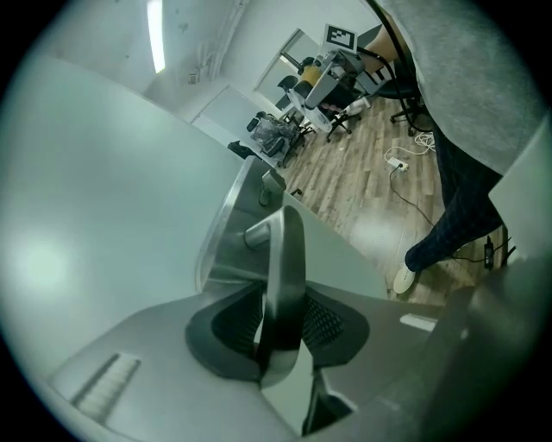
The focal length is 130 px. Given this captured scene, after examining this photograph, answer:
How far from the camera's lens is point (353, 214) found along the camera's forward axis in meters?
1.034

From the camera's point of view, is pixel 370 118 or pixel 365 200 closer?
pixel 365 200

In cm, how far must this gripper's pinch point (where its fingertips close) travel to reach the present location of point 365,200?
117.3

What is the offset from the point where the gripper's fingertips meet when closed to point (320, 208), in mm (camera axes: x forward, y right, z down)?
(1263, 466, -142)

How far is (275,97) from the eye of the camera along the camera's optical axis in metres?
2.636

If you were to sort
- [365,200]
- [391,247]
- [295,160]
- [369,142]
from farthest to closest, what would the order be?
[295,160], [369,142], [365,200], [391,247]

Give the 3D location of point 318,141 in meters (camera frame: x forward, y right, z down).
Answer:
(2.052, 0.738, -1.338)

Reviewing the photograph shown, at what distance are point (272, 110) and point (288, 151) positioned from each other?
1578mm

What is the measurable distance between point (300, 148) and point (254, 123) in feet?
3.750

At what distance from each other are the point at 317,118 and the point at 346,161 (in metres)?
0.769

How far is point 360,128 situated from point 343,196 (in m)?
1.102

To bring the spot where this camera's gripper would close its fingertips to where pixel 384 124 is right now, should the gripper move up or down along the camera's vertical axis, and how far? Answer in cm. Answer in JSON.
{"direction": "up", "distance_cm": 112.8}

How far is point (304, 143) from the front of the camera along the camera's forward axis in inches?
96.94

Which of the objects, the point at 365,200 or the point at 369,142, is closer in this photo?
the point at 365,200

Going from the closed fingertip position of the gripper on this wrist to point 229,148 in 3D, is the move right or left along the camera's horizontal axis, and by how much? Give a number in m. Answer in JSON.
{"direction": "left", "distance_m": 0.578}

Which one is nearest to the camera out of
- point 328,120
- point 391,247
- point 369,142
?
point 391,247

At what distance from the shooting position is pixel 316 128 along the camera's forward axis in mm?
2311

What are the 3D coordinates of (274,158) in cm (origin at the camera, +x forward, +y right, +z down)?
(269.3, -5.1, -127.4)

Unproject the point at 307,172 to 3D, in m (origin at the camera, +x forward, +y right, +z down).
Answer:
(1.897, 0.466, -0.680)

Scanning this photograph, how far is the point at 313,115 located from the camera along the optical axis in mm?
1503

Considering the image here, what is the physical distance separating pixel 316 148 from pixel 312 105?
81.30 inches

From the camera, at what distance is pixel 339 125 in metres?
1.752

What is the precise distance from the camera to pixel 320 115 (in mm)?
1429

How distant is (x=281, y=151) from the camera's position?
8.480 feet

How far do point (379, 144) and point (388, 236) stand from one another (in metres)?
1.001

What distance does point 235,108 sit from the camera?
98.39 inches
